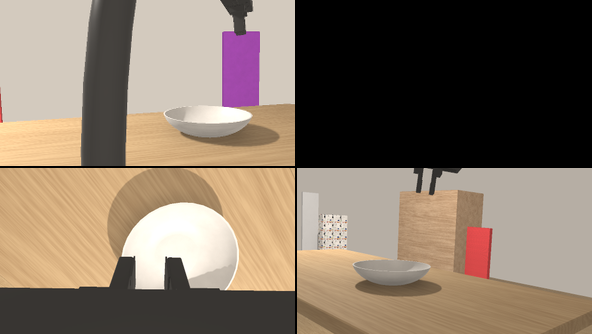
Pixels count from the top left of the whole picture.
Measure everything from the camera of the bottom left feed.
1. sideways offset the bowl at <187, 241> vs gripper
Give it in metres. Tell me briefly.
The off-center distance of the bowl at <187, 241> from the gripper centerline is 0.063 m right.
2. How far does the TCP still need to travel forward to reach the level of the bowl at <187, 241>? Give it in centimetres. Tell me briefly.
The approach depth from the fingertips to the bowl at <187, 241> is about 22.1 cm.
